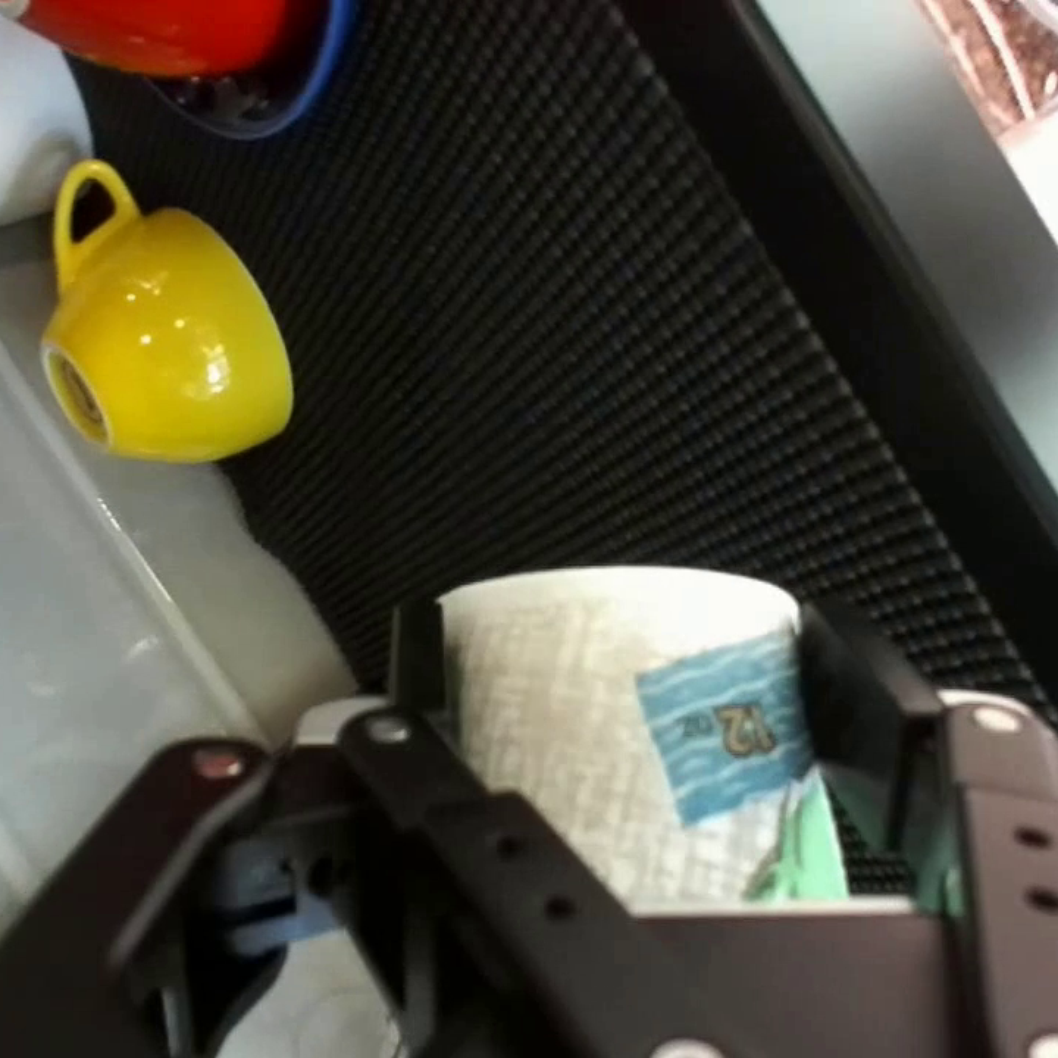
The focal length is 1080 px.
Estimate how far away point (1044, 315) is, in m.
0.207
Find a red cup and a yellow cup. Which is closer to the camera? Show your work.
Red cup: pixel (174, 41), depth ≈ 25.5 cm
Yellow cup: pixel (162, 343), depth ≈ 36.8 cm
Compare the depths: 25.5 < 36.8
Closer: red cup
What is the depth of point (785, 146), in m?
0.200
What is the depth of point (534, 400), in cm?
29.5
